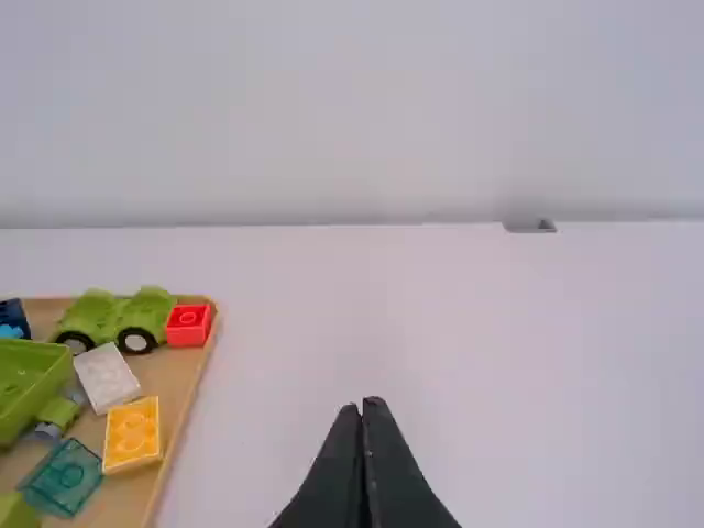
[request] Give the lateral move that would center the gripper on the yellow block seen at [132, 435]. Answer in cm.
[reply] left 14.6 centimeters
[request] Which way, and how far, should the hand shift sideways to be centered on the studded white block seen at [109, 377]? Answer in cm.
[reply] left 19.2 centimeters
[request] The gripper tips — how far from the red block seen at [188, 323]? Answer in cm.
[reply] 30.8 centimeters
